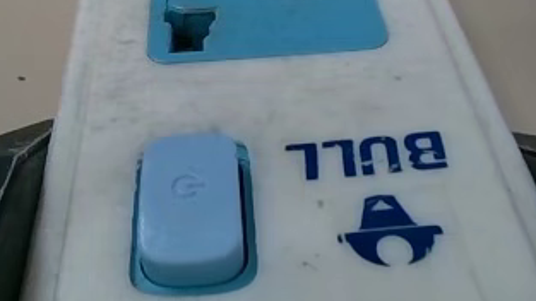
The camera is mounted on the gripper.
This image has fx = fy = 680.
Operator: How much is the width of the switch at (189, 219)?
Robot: I'd put it at 1.0 cm.
